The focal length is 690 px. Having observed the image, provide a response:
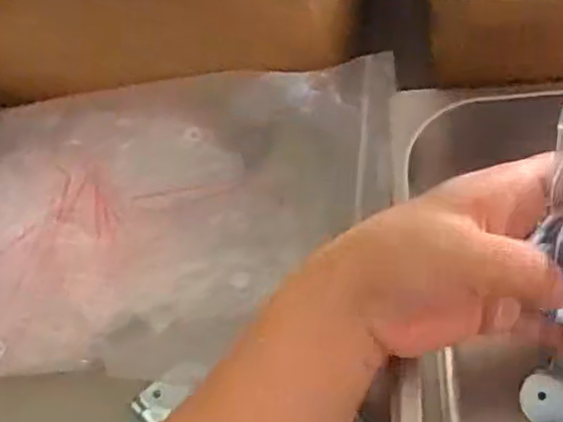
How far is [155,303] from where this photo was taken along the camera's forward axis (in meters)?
0.42

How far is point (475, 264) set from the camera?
261 mm

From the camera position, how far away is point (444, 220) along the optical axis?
0.895ft

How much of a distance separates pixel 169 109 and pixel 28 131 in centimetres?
8.3

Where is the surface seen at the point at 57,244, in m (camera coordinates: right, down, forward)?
(-0.132, 0.020, 0.441)

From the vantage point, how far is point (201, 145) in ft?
1.46

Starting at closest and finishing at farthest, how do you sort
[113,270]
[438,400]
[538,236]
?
[538,236] < [438,400] < [113,270]

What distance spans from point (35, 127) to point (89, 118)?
0.099 feet

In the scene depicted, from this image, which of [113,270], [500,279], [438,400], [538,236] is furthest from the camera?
[113,270]

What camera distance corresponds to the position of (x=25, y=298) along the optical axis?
0.43 metres

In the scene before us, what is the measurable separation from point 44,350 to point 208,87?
183 mm

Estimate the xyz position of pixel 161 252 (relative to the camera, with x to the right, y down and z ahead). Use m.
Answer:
(-0.073, 0.026, 0.446)

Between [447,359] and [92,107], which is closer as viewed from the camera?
[447,359]

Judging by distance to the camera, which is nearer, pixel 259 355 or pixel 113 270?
pixel 259 355

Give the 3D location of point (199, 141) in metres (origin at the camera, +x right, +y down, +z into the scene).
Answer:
(-0.049, -0.043, 0.444)

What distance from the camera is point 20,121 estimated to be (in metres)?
0.44

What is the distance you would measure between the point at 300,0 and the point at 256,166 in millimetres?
104

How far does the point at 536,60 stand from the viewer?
0.38 meters

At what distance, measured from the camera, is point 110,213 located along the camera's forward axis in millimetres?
448

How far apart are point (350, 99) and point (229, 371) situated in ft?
0.56

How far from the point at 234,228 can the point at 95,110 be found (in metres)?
0.11

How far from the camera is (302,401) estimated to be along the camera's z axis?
1.009 ft
